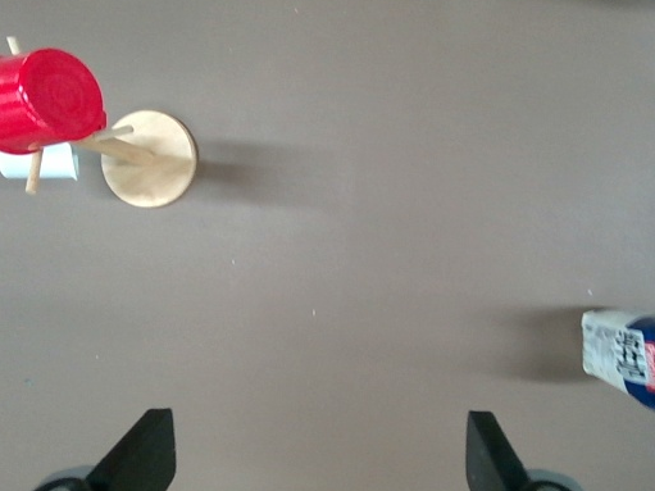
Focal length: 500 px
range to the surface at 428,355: 61.2 cm
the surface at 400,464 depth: 61.6 cm
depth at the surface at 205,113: 65.0 cm
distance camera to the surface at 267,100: 63.9 cm
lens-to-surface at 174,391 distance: 65.7 cm
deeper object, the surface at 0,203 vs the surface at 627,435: the surface at 0,203
